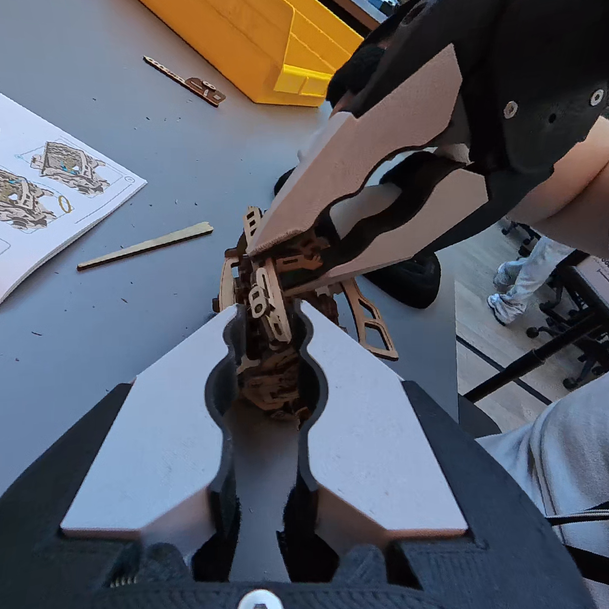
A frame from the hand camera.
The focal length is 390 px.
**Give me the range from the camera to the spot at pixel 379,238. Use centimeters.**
17.6 centimeters.

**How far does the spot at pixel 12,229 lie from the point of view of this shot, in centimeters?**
17.8 centimeters.

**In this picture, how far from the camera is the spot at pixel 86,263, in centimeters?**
19.5 centimeters.

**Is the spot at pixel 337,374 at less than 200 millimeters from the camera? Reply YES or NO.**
YES.

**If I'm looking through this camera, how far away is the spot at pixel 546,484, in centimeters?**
27.8 centimeters.

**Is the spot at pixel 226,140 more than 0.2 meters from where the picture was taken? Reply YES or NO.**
YES.

